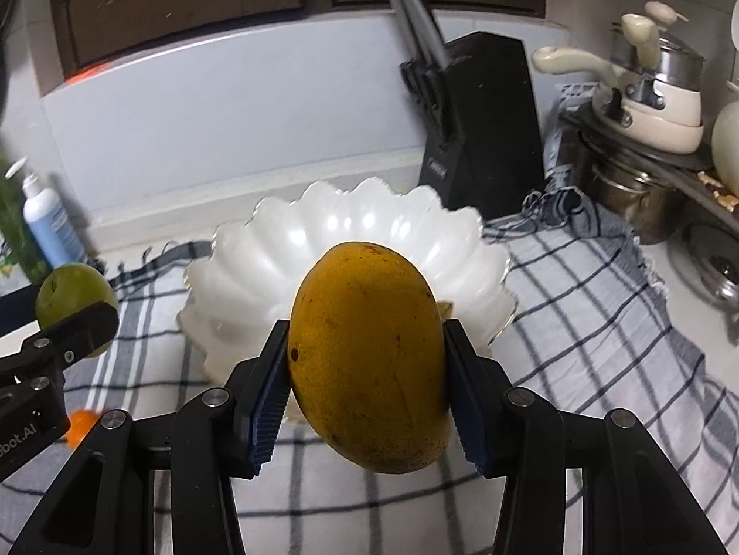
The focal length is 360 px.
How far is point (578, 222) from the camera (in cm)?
40.7
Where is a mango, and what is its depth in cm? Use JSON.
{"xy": [369, 358], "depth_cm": 9.0}
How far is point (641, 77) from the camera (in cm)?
31.6
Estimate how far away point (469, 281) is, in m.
0.33
